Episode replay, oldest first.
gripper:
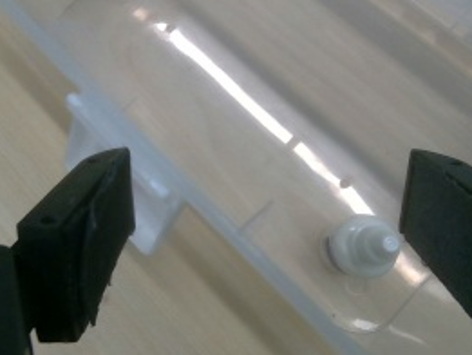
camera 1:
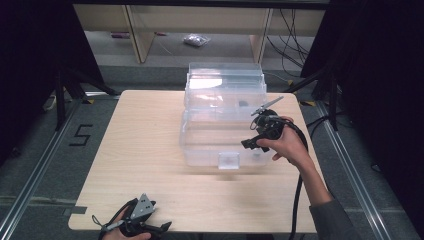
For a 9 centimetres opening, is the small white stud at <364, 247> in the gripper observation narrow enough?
Yes.

